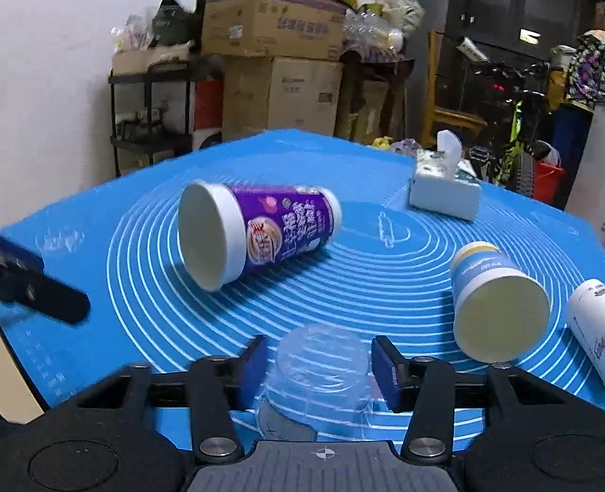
From this vantage point, how far off is the tissue box? Reply in plain English. Answer "absent" if you can't see it.
The photo places the tissue box at a depth of 16.3 inches.

How much distance separates the camera from point (364, 422)? Reply in plain English.
From the look of it, point (364, 422) is 6.6 inches from the camera.

What's the distance to the blue mat located at (374, 290) from the camera position? Reply in plain English. Answer "absent" if you can't see it.
Measured from the camera, the blue mat located at (374, 290) is 11.0 inches away.

Judge whether the blue-white cup located at (492, 299) lies more than 20 inches away from the camera. (Y/N)
Answer "absent" if you can't see it.
N.

farther from camera: point (315, 166) or point (582, 331)? Reply in plain English.
When point (315, 166) and point (582, 331) are compared by camera distance, the farther is point (315, 166).

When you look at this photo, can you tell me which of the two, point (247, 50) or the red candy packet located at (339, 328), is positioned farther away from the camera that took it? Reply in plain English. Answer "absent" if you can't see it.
absent

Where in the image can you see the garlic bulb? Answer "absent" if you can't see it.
absent

